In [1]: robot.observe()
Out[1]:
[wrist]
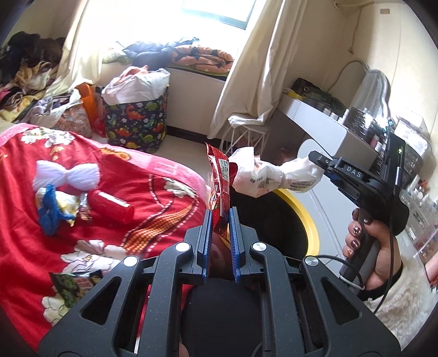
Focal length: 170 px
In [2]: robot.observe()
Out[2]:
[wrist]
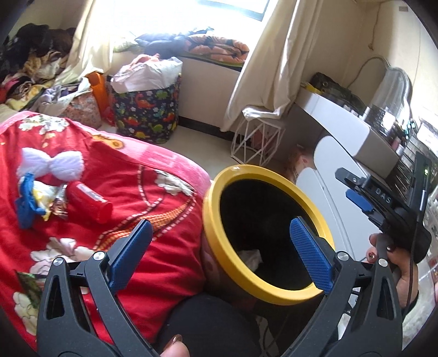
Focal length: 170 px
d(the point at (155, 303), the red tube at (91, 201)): 15.0 cm
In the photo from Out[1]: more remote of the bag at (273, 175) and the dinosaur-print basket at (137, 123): the dinosaur-print basket
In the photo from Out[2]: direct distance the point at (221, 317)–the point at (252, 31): 176.9 cm
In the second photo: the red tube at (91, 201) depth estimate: 17.2 cm
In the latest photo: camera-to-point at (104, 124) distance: 120.2 cm
